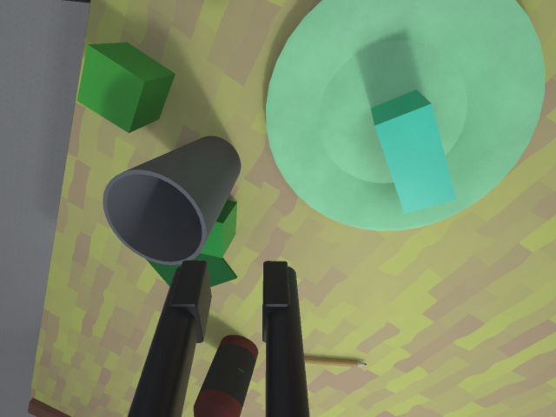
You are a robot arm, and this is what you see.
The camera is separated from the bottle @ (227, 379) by 38.2 centimeters.
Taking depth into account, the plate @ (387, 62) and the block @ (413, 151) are 7.7 centimeters apart.
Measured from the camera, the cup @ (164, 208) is 26.8 centimeters away.
